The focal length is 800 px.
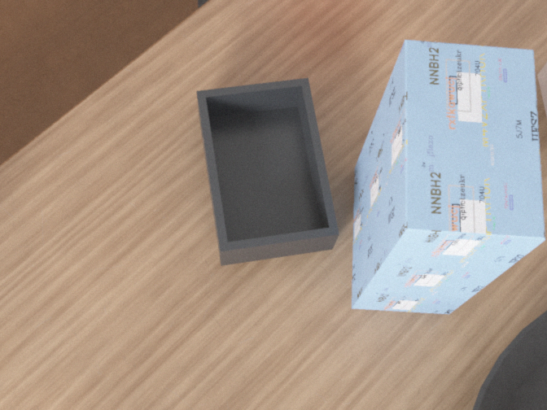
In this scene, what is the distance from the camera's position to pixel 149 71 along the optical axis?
537mm

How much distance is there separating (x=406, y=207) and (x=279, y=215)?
17.3cm

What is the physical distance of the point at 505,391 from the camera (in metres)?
0.461

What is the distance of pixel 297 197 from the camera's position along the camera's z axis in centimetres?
51.0

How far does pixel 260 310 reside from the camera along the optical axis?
1.600 ft

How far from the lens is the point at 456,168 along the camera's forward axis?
347 millimetres

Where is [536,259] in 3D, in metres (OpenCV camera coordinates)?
(0.168, 0.035, 0.507)

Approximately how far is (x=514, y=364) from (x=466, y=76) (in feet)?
0.599

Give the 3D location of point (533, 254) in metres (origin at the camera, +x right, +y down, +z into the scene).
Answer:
(0.167, 0.032, 0.508)

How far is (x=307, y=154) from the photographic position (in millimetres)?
519

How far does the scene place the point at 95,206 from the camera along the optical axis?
0.504 m

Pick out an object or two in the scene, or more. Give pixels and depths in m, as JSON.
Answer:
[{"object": "tray", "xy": [266, 171], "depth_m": 0.514}, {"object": "box", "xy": [447, 178], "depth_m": 0.346}]

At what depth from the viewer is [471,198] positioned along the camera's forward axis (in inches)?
13.51
